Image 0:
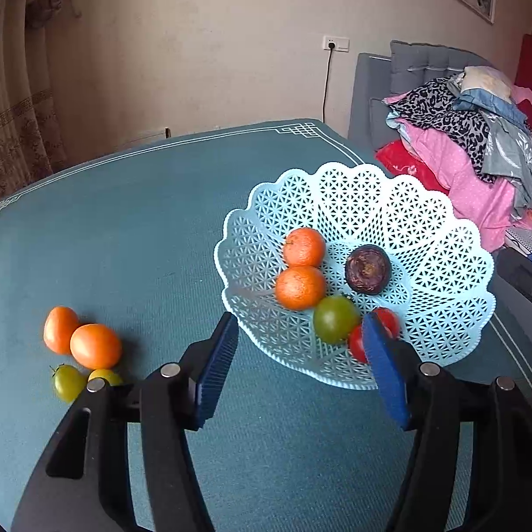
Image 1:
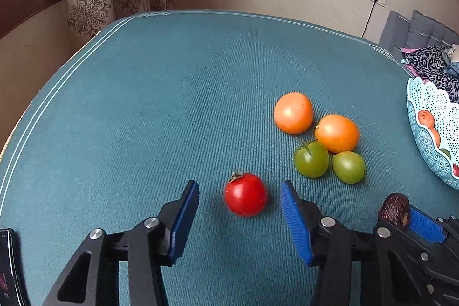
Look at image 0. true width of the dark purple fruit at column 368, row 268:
4 centimetres
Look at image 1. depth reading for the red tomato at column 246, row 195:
12 centimetres
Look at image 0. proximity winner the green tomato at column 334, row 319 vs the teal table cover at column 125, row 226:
The green tomato
